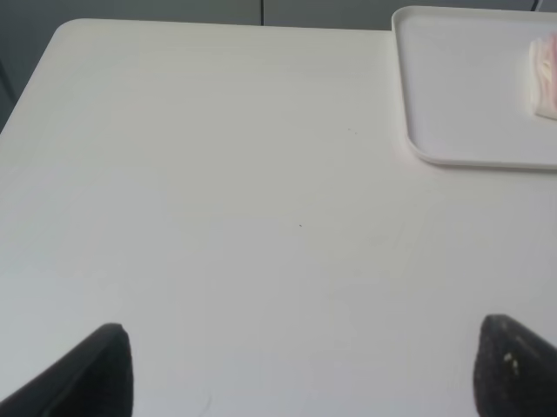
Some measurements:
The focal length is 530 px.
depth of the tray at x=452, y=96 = 60 centimeters
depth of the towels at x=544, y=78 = 60 centimeters
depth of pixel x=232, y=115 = 56 centimeters
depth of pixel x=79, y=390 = 9 centimeters
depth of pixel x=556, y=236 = 48 centimeters
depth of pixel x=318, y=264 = 44 centimeters
